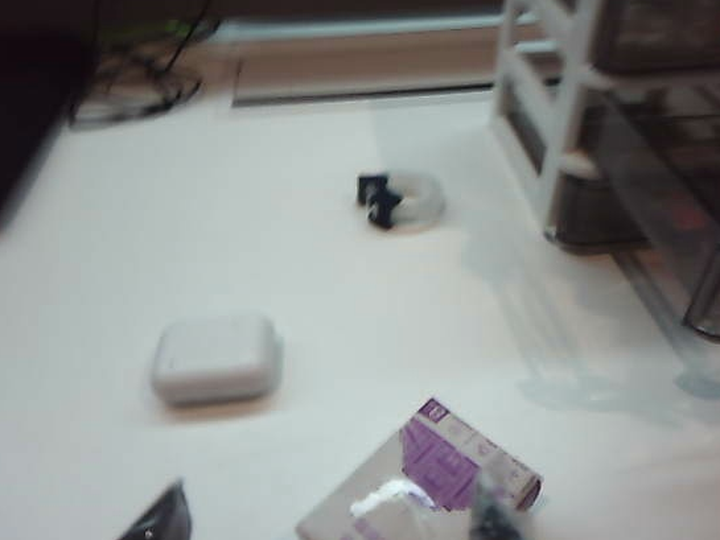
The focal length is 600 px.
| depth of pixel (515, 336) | 12.1 in |
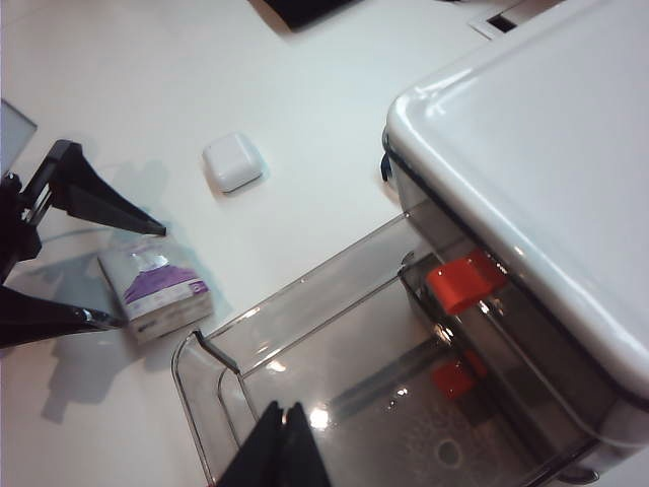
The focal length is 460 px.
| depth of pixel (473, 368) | 10.6 in |
